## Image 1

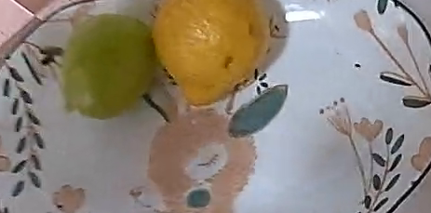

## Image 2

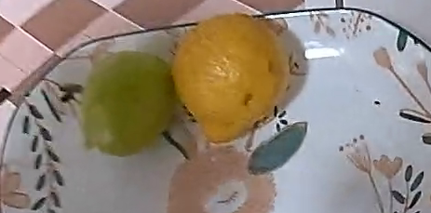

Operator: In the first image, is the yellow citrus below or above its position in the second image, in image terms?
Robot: Above
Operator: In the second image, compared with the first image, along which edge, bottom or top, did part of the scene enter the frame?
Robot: Top
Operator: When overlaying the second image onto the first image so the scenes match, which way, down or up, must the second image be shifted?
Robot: Up
